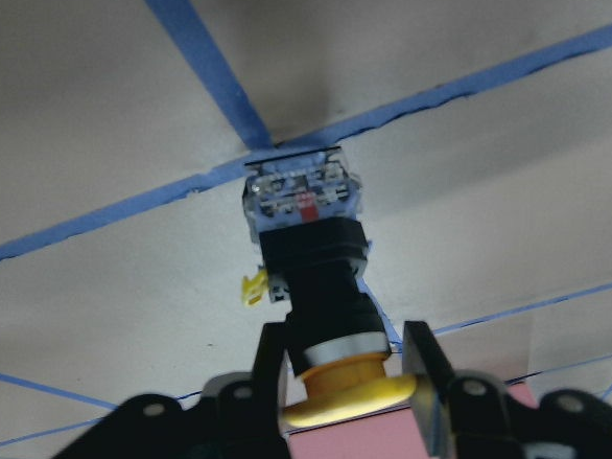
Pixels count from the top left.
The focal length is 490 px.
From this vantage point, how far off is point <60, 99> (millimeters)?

146

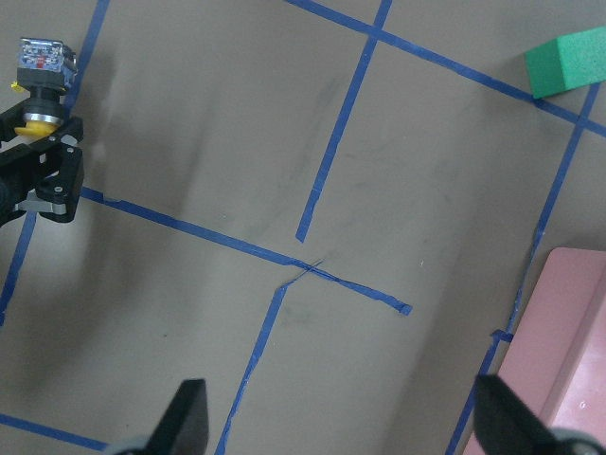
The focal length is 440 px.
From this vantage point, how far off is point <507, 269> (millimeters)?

459

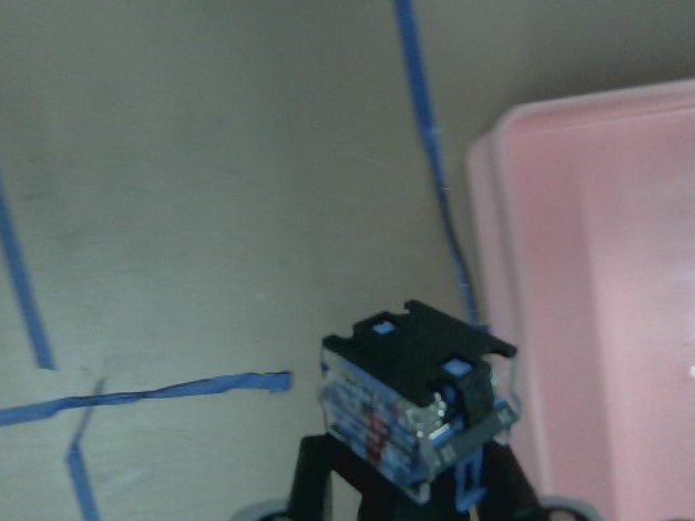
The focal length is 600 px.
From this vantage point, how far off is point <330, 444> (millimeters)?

142

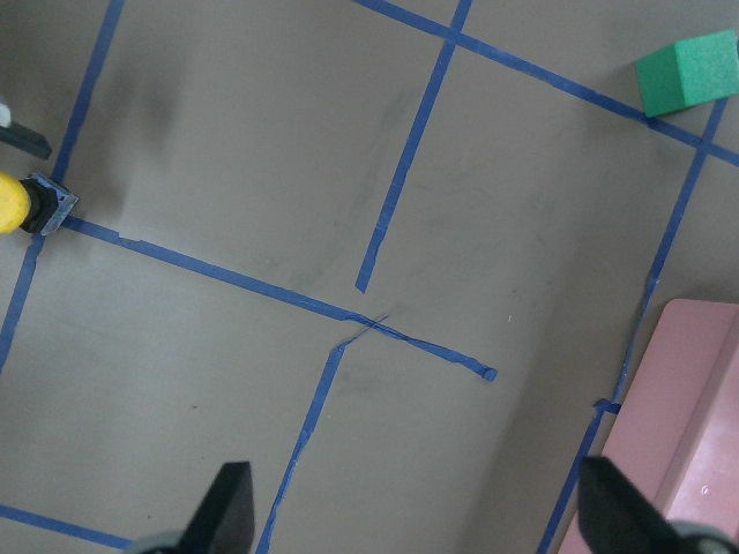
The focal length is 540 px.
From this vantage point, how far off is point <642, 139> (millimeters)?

445

